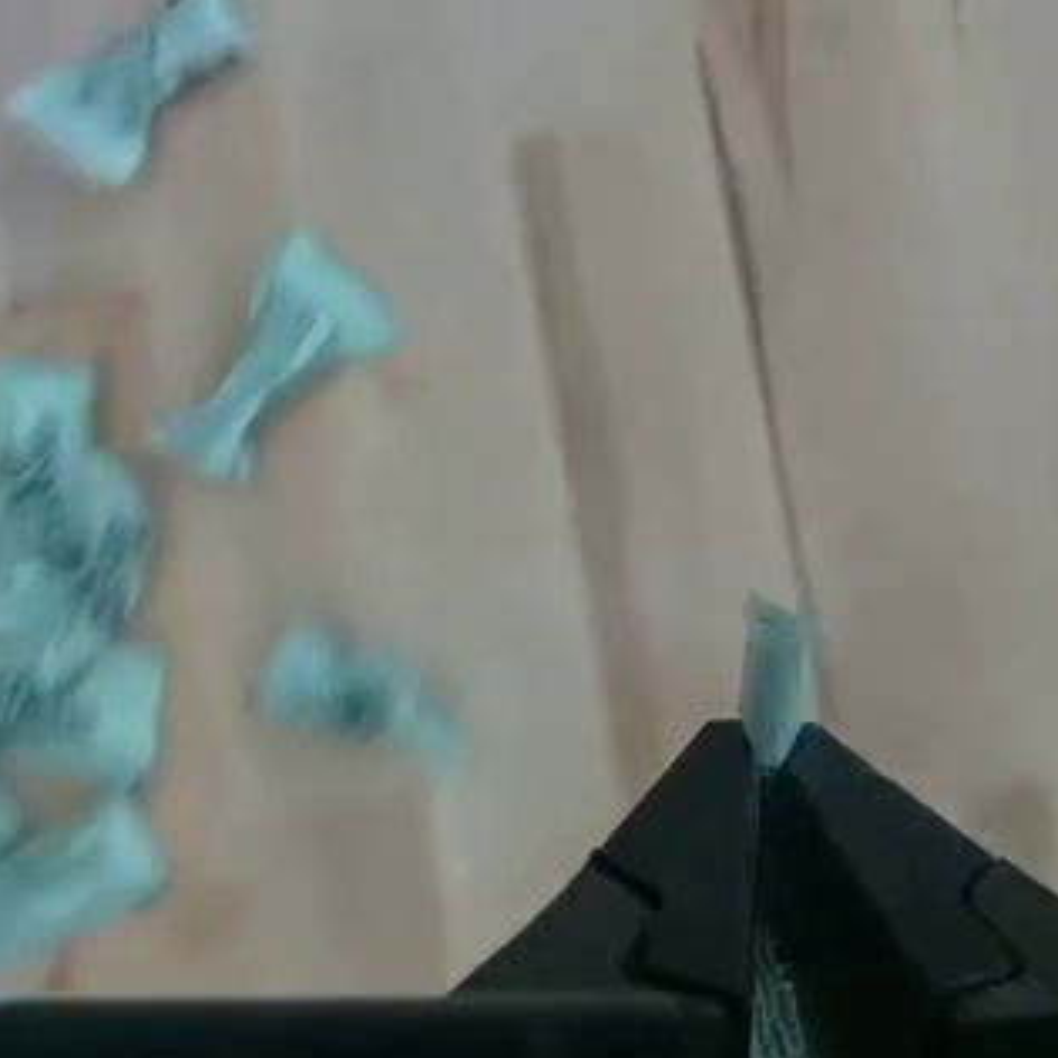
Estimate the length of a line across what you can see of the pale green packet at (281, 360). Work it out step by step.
Actual span ≈ 5.5 cm
Edges: (189, 468), (355, 274)
Span in pixels = √((355 − 189)² + (468 − 274)²) = 255 px
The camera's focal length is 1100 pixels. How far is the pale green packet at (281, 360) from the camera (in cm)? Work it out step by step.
Depth = focal length × actual span ÷ span in pixels = 1100 × 5.5 ÷ 255 = 23.7 cm
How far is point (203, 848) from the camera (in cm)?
24.0
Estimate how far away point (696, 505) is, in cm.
23.1
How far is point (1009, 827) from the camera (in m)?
0.223
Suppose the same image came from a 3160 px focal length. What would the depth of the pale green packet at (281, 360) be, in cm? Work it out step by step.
Depth = focal length × actual span ÷ span in pixels = 3160 × 5.5 ÷ 255 = 68.2 cm
